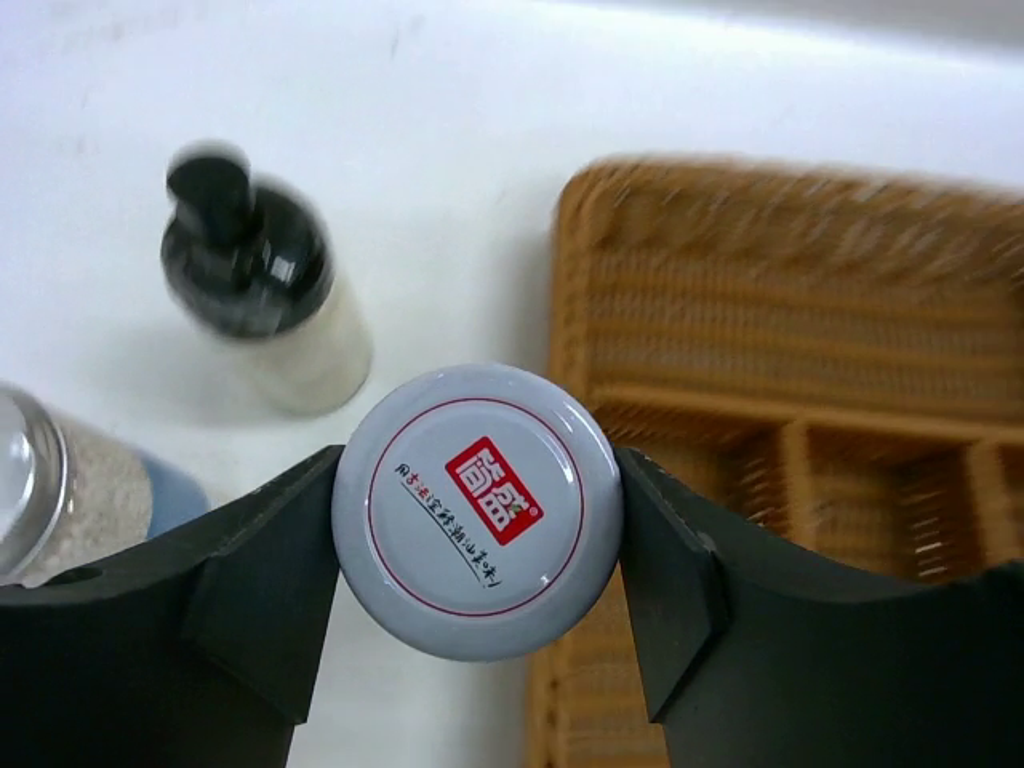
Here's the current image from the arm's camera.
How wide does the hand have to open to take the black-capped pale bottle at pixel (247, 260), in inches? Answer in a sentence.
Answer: Edge to edge, the black-capped pale bottle at pixel (247, 260) spans 2.2 in.
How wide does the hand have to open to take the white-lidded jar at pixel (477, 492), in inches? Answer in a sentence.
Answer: Edge to edge, the white-lidded jar at pixel (477, 492) spans 2.3 in.
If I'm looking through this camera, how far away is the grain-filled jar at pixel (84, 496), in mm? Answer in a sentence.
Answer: The grain-filled jar at pixel (84, 496) has a depth from the camera of 170 mm.
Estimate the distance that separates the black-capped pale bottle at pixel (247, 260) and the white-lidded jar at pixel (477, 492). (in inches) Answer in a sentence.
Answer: The distance separating the black-capped pale bottle at pixel (247, 260) and the white-lidded jar at pixel (477, 492) is roughly 5.3 in.
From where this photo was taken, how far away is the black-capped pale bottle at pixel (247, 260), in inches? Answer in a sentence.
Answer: The z-distance from the camera to the black-capped pale bottle at pixel (247, 260) is 8.3 in.
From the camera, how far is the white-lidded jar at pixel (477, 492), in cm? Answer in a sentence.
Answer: The range from the camera to the white-lidded jar at pixel (477, 492) is 12.8 cm.
